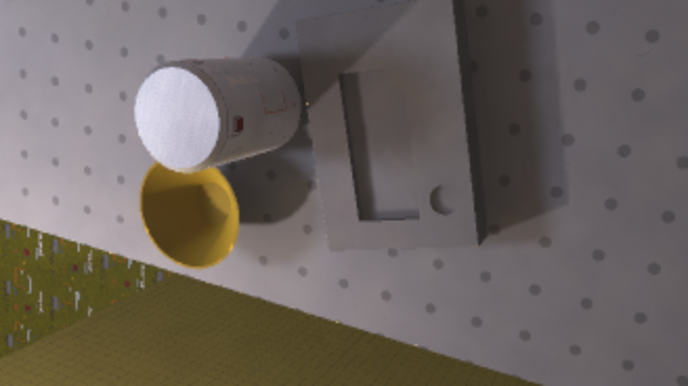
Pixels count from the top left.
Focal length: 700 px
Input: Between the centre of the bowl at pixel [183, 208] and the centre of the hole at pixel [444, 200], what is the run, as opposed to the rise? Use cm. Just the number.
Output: 21
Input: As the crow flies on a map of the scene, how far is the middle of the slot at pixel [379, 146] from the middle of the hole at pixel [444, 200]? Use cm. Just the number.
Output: 6
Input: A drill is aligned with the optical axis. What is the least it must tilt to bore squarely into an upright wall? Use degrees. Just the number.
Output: 63
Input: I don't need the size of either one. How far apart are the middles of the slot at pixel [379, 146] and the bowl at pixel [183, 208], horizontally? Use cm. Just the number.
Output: 17
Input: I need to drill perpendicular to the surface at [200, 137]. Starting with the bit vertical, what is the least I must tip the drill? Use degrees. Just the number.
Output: 0
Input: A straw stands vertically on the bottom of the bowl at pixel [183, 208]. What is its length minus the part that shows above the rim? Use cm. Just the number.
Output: 3
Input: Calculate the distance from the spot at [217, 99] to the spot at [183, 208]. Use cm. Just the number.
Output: 18
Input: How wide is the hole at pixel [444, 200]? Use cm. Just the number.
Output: 2
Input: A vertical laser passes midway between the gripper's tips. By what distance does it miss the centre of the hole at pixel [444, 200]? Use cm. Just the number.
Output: 8
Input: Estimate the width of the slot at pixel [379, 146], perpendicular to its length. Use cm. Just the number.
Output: 5
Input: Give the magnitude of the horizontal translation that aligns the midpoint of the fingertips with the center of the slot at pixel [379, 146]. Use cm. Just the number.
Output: 13
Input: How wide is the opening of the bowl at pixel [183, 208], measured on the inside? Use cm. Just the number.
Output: 9
